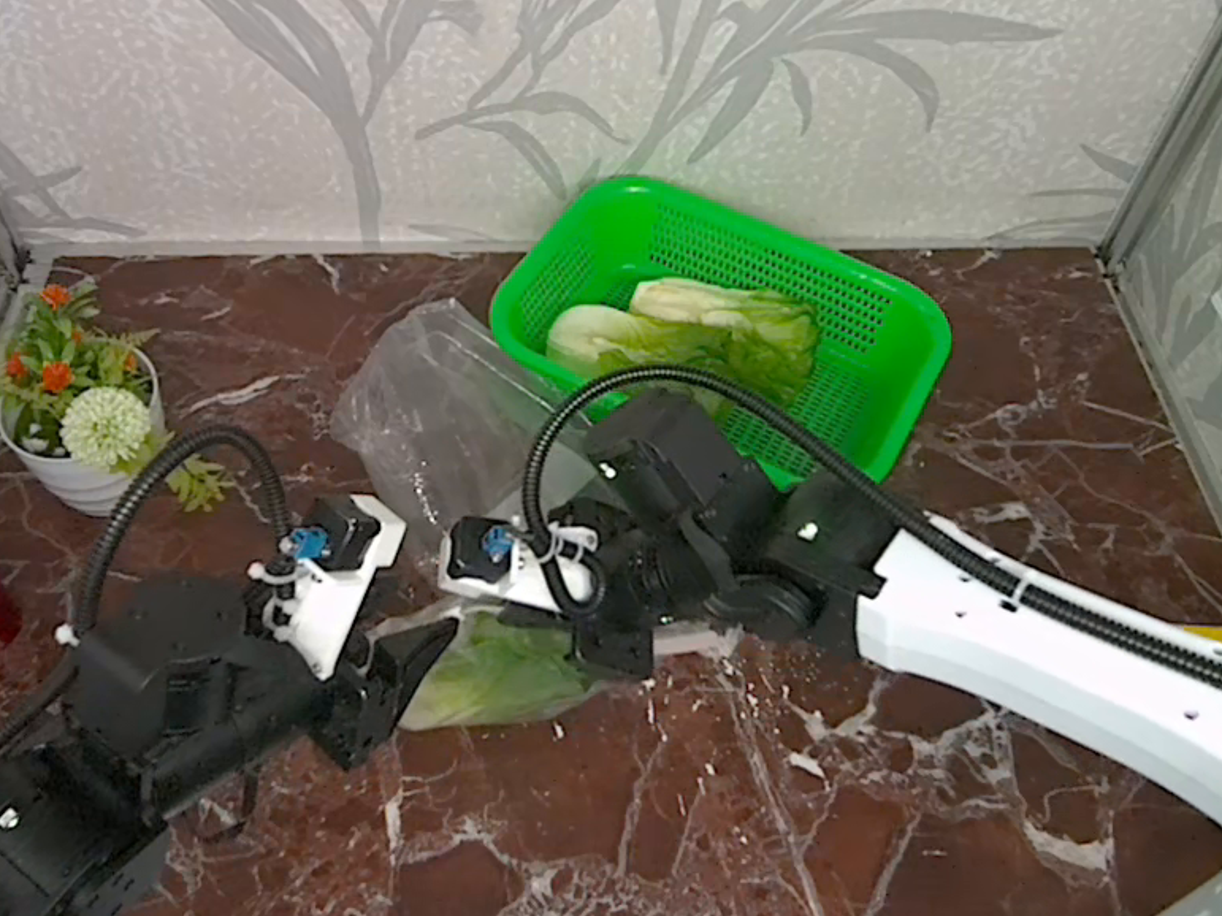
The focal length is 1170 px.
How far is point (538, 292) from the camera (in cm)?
110.9
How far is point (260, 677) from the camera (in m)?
0.601
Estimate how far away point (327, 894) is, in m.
0.829
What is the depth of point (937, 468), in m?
1.066
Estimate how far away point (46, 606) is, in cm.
97.6
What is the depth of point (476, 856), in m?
0.847
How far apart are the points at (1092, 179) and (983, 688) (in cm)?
85.9
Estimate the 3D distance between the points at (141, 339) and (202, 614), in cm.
49.6
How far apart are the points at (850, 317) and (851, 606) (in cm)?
62.5
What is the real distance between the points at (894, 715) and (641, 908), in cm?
25.2
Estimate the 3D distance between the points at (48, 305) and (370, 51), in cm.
37.5
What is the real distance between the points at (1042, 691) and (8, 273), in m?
1.101
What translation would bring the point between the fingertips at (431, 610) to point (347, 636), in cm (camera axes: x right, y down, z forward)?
-3.7, -0.8, -9.8
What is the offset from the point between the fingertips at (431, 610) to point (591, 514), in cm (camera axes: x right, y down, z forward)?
9.7, -5.9, -0.2
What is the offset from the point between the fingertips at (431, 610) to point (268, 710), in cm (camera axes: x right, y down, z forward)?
-7.5, 2.6, -11.2
